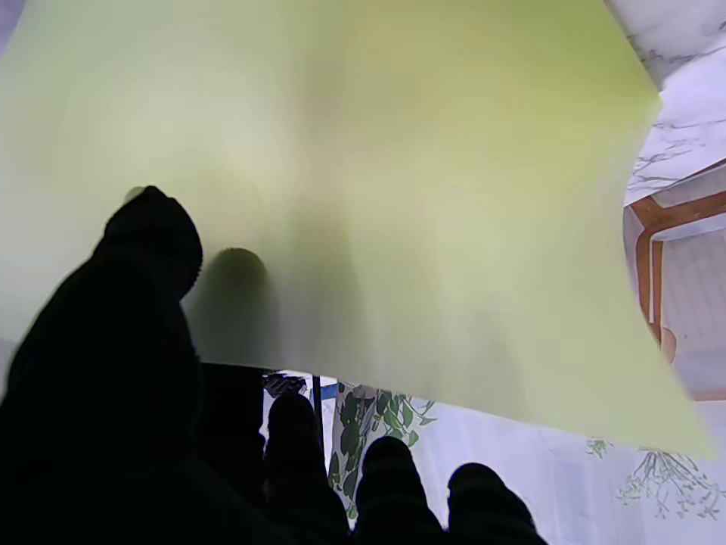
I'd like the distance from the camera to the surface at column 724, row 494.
I'd estimate 43 cm.
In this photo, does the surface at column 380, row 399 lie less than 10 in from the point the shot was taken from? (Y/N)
N
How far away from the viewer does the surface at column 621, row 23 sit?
Estimated at 24 cm.
